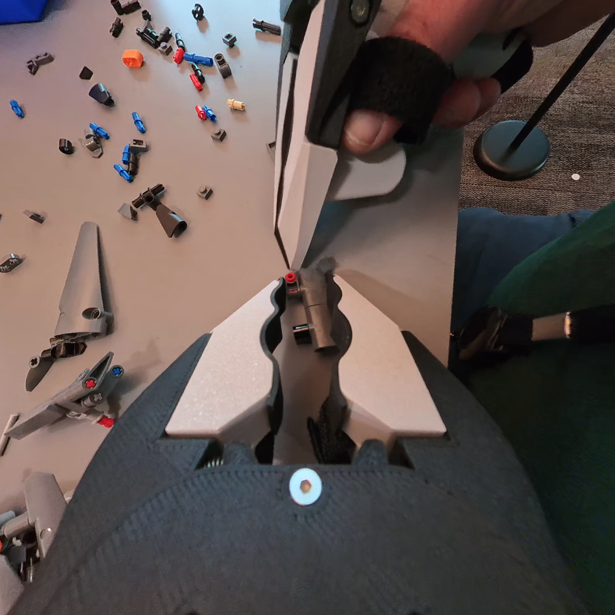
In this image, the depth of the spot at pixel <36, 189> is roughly 198 millimetres.
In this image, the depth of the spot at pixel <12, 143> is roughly 213 millimetres.
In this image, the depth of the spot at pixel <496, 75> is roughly 124 millimetres.
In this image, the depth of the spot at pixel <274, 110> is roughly 188 millimetres.
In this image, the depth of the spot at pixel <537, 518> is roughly 48 millimetres.
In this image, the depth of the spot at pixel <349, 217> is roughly 161 millimetres.
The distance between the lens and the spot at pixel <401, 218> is 157 millimetres.
